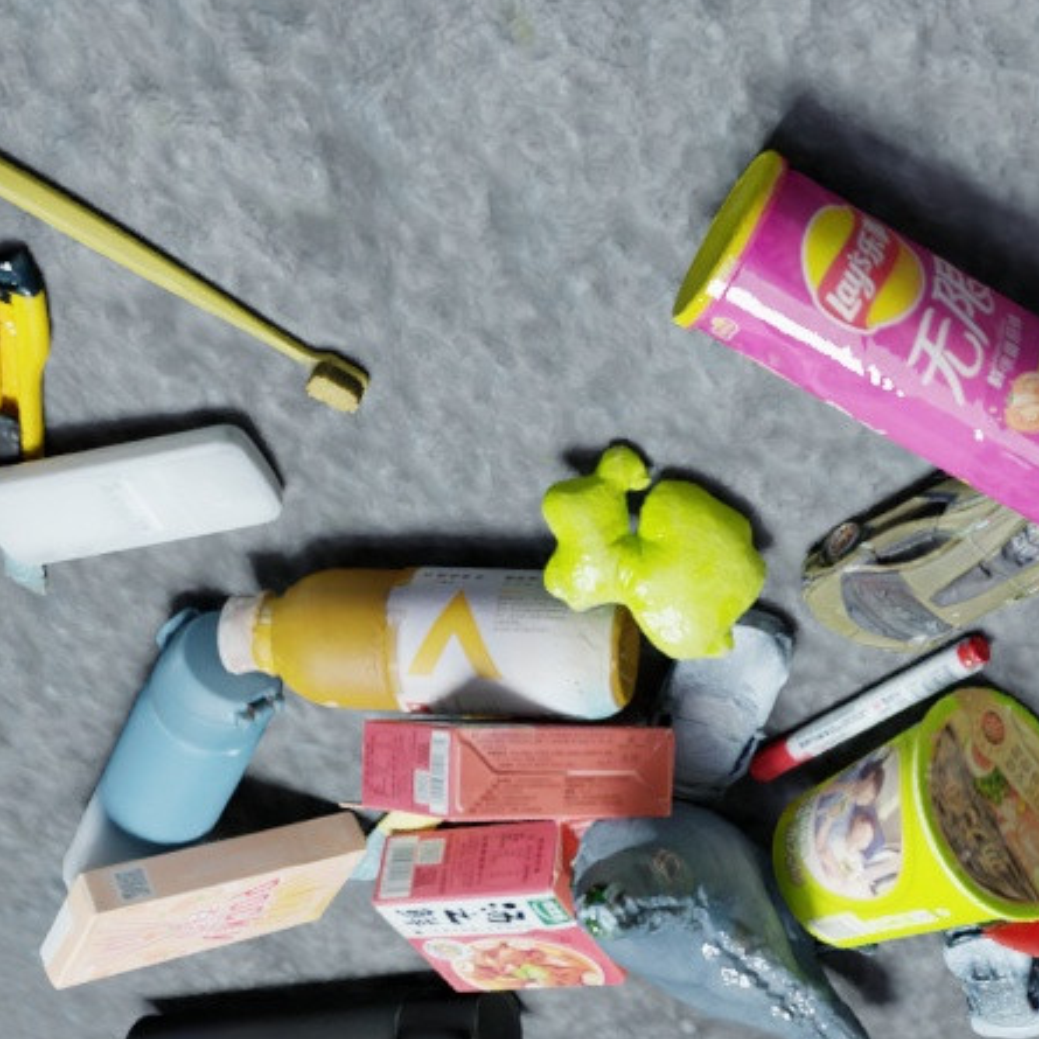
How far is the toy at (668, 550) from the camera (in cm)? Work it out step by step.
Opposite edges: (545, 492), (749, 608)
Actual span across the line of sight ~ 10.2 cm
Span in pixels = sqrt((749 - 545)**2 + (608 - 492)**2) = 235 px
Focal length ~ 2140 px
Depth = focal length * actual span / span in pixels = 2140 * 10.2 / 235 = 92.9 cm
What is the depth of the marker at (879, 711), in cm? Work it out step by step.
Opposite edges: (748, 773), (991, 642)
Actual span across the line of sight ~ 13.1 cm
Span in pixels = sqrt((991 - 748)**2 + (773 - 642)**2) = 276 px
Depth = focal length * actual span / span in pixels = 2140 * 13.1 / 276 = 101.6 cm
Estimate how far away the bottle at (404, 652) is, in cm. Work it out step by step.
Opposite edges: (216, 634), (642, 647)
Actual span across the line of sight ~ 19.5 cm
Span in pixels = sqrt((642 - 216)**2 + (647 - 634)**2) = 426 px
Depth = focal length * actual span / span in pixels = 2140 * 19.5 / 426 = 98.0 cm
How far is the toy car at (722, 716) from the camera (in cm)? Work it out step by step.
Opposite edges: (761, 606), (678, 798)
Actual span across the line of sight ~ 9.9 cm
Span in pixels = sqrt((761 - 678)**2 + (798 - 606)**2) = 209 px
Depth = focal length * actual span / span in pixels = 2140 * 9.9 / 209 = 101.4 cm
